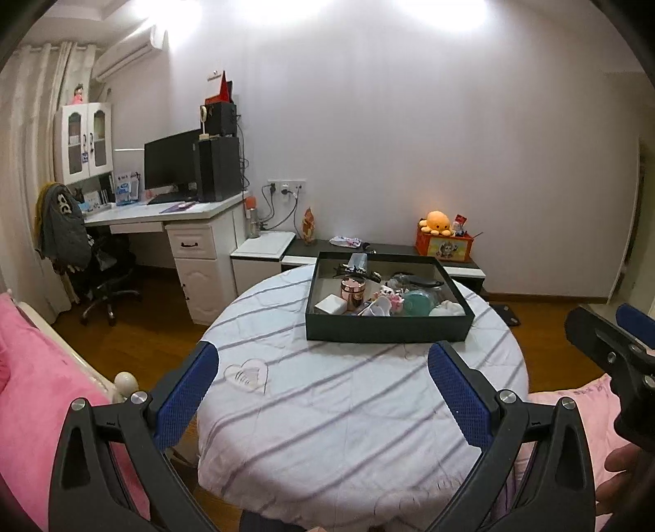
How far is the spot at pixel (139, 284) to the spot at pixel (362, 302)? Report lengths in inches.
I get 86.2 in.
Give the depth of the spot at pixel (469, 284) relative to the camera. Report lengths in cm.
About 130.5 cm.
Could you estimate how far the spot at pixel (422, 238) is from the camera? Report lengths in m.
Looks like 1.434 m.
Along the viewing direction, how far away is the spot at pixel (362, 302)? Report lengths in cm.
Somewhere near 47.2 cm.
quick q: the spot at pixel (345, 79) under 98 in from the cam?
yes
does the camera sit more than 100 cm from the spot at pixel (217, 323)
no
